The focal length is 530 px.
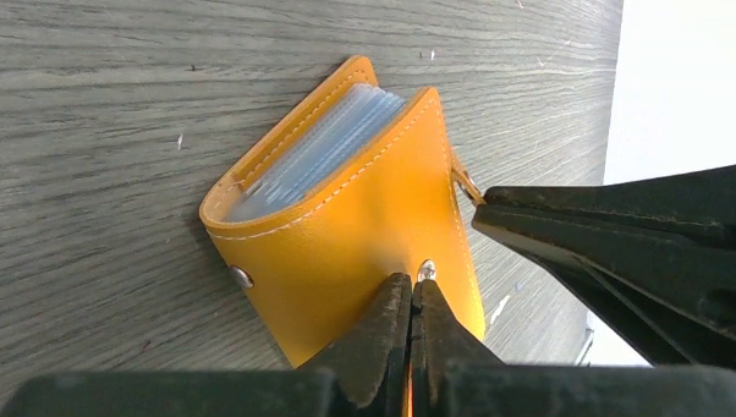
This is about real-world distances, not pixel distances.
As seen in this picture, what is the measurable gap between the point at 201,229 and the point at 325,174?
0.03 metres

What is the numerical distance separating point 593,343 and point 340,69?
22.33 inches

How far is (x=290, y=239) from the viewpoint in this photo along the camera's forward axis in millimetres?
114

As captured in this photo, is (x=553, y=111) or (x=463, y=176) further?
(x=553, y=111)

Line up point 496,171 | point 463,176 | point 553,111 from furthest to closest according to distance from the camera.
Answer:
point 553,111, point 496,171, point 463,176

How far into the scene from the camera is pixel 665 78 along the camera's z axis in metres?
0.48

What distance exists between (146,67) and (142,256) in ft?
0.12

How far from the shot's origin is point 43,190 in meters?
0.10

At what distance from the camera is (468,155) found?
0.779 feet

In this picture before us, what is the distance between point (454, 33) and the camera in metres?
0.21

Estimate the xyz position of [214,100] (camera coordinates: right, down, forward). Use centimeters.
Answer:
(-3.4, -2.4, 12.1)

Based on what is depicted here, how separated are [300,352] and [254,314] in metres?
0.02

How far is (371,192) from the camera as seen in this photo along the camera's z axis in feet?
0.42

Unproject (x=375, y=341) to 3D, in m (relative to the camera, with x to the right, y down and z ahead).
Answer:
(0.002, 0.024, 0.095)

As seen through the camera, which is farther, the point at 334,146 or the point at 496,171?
the point at 496,171

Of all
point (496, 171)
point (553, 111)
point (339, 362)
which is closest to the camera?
point (339, 362)

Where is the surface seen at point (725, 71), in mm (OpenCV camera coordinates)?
(326, -125, 456)

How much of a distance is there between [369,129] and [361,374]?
7.1cm

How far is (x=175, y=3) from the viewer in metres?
0.11

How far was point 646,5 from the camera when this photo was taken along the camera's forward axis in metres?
0.48

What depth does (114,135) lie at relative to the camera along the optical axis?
0.10m

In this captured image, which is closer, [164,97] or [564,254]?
[164,97]

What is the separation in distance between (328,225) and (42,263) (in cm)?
5.3
